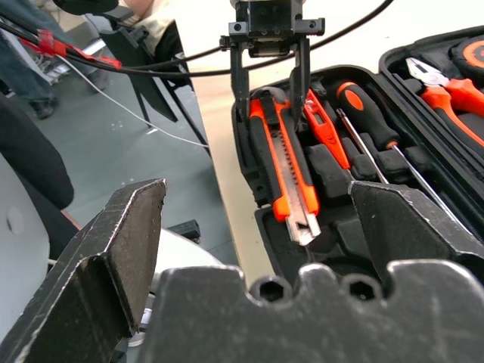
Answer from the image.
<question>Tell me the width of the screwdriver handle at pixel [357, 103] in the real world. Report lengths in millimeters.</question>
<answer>24 mm</answer>
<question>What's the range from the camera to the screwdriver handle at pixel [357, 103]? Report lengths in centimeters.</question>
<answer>26.3 cm</answer>
